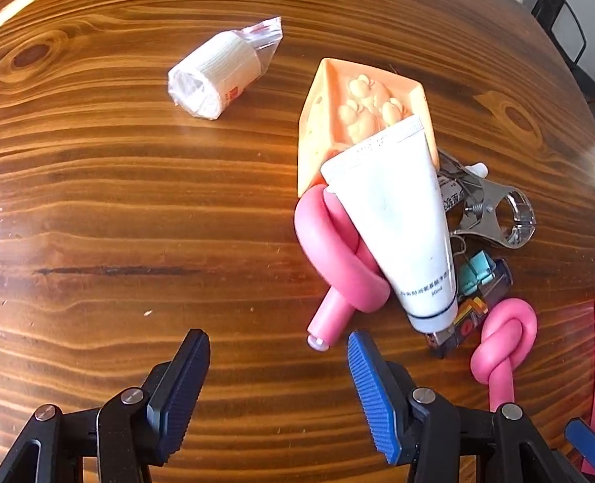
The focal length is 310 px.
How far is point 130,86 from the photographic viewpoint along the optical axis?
16.0 centimetres

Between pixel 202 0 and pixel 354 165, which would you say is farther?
pixel 202 0

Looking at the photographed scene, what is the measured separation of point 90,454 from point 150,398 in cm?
2.6

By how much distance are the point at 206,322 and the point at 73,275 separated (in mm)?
75

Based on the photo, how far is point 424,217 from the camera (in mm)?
116

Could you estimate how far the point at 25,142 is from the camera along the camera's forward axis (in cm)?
13.6

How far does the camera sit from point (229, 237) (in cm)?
15.1

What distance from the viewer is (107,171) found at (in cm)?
14.5

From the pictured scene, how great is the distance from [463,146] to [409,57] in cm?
8.9

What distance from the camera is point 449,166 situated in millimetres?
172

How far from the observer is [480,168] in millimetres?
184

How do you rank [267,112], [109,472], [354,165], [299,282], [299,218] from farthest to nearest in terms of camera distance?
[267,112] > [299,282] > [299,218] > [354,165] > [109,472]

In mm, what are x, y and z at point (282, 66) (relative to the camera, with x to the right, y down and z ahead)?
(-8, -117, 185)

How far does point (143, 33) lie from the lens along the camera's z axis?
6.79 inches

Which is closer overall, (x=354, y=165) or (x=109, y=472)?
(x=109, y=472)

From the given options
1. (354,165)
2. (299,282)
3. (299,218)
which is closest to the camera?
(354,165)

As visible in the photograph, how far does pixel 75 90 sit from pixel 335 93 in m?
0.17

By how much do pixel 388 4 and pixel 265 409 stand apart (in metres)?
0.36

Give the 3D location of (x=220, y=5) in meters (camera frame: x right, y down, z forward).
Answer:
(-0.058, -0.191, 0.193)

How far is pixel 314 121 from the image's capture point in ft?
0.47

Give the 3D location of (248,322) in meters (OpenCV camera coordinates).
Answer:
(-0.023, 0.038, 0.144)

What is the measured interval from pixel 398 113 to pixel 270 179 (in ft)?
0.24

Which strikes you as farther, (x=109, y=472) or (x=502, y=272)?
(x=502, y=272)
